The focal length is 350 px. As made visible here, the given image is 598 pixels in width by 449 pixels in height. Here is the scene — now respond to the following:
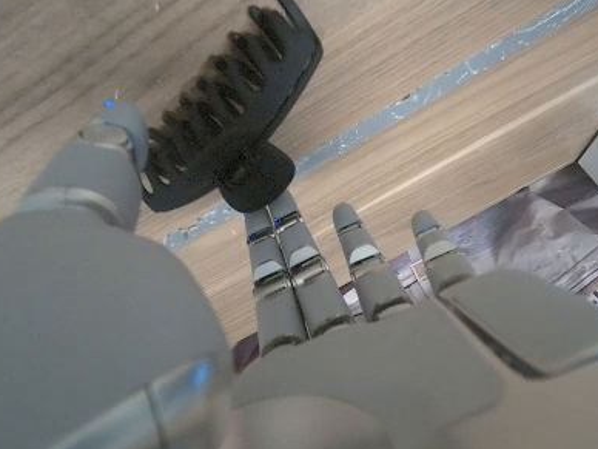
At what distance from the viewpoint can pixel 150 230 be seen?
238 millimetres

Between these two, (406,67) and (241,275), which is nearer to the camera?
(406,67)

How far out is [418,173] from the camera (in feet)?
1.03

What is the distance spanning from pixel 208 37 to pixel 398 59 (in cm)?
10.8

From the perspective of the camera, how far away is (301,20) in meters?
0.16

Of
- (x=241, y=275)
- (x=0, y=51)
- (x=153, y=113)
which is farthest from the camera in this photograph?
(x=241, y=275)

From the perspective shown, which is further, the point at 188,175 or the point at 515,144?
the point at 515,144

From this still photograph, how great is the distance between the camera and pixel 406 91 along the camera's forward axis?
226 mm

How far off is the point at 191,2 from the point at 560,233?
0.45 metres

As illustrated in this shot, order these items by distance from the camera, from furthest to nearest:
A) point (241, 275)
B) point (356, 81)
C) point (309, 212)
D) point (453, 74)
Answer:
point (241, 275) → point (309, 212) → point (453, 74) → point (356, 81)

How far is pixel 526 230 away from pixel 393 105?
314mm

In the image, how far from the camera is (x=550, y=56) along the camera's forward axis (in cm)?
25.2

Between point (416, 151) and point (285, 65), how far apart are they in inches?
6.93

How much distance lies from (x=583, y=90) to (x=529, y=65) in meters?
0.11

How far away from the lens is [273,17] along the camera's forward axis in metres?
0.15

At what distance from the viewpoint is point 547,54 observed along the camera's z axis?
24.9 centimetres

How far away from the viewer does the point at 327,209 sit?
303 millimetres

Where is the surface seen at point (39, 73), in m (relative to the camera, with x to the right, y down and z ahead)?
(-0.100, -0.053, 0.143)

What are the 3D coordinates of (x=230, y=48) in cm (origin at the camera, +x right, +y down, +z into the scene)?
(-3.0, -7.2, 16.1)

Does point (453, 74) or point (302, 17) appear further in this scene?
point (453, 74)

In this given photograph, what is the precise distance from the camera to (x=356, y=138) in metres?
0.24

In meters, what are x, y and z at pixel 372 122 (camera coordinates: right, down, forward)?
(0.050, -0.063, 0.237)

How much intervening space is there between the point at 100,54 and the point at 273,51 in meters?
0.07
